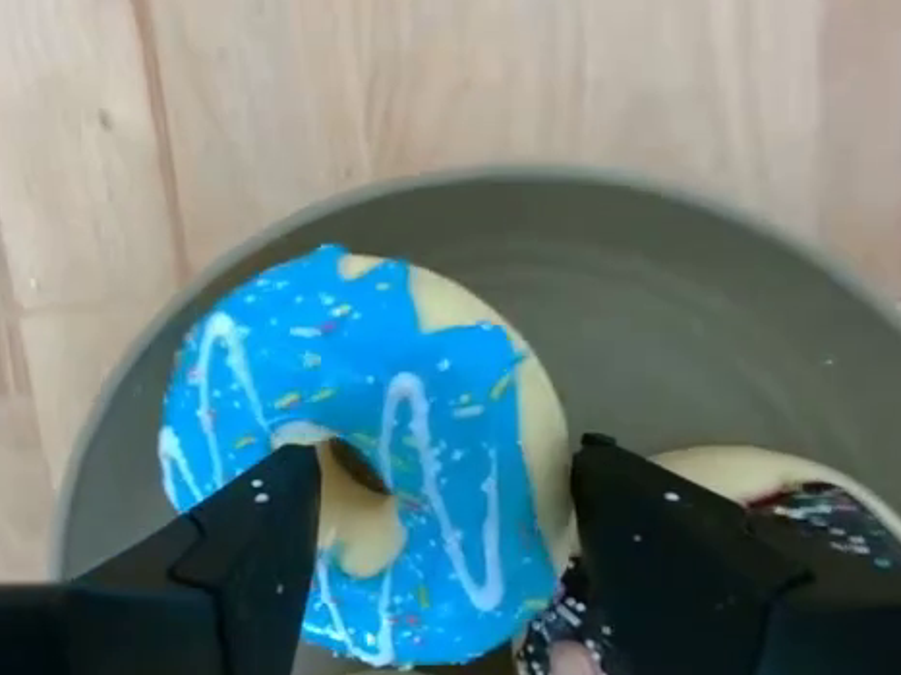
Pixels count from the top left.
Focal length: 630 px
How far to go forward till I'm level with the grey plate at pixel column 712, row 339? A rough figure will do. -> Approx. 26 mm
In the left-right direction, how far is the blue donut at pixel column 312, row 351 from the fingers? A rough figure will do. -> Left 23 mm
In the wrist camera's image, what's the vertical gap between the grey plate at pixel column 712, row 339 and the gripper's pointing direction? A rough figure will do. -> Up 12 mm
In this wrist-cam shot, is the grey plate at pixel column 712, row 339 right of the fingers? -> Yes
